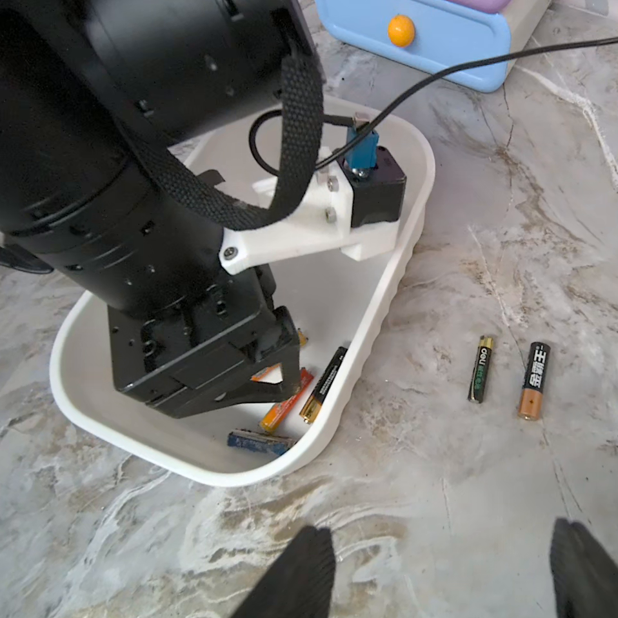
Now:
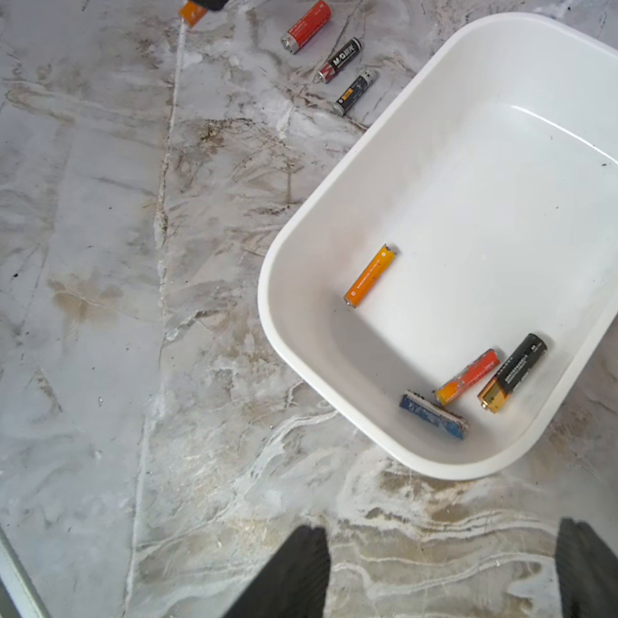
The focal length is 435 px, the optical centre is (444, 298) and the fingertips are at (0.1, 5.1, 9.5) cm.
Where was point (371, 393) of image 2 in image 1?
[200, 443]
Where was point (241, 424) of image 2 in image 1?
[69, 515]
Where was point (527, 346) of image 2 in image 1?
[336, 358]
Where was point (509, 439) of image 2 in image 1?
[318, 434]
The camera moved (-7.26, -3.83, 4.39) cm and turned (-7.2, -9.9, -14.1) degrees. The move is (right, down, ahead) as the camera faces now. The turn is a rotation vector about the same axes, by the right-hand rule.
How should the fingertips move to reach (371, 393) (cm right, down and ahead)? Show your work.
Same point in image 1: (200, 443)
Lens distortion: small
Corrected for the turn = (200, 443) rotated by (7.2, 9.9, 14.1) degrees = (277, 328)
Parallax in x = 277 − 371 = -94 px
Pixels from centre = 277 − 444 = -167 px
Depth = (focal length × move right − pixels from centre × move ahead) ÷ parallax = (435 × (-7.26) − (-167) × 4.39) ÷ (-94) = (-3158.1 − (-733.13)) ÷ (-94) = -2424.97 ÷ (-94) = 25.8 cm
Right of the camera ≈ -4.3 cm
Down from the camera ≈ 5.3 cm
From the fingertips = (right, down, depth) − fingertips = (-4.3, 5.3, 25.8) − (0.1, 5.1, 9.5) = (-4.4, 0.2, 16.3) cm
Between the fingers? no
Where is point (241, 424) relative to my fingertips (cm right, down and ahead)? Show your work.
Same point in image 1: (69, 515)
Lens distortion: small
Corrected for the turn = (69, 515) rotated by (7.2, 9.9, 14.1) degrees = (167, 357)
Parallax in x = 167 − 241 = -74 px
Pixels from centre = 167 − 444 = -277 px
Depth = (focal length × move right − pixels from centre × move ahead) ÷ parallax = (435 × (-7.26) − (-277) × 4.39) ÷ (-74) = (-3158.1 − (-1216.03)) ÷ (-74) = -1942.07 ÷ (-74) = 26.2 cm
Right of the camera ≈ -12.2 cm
Down from the camera ≈ 7.1 cm
From the fingertips = (right, down, depth) − fingertips = (-12.2, 7.1, 26.2) − (0.1, 5.1, 9.5) = (-12.3, 2.0, 16.7) cm
Between the fingers? no
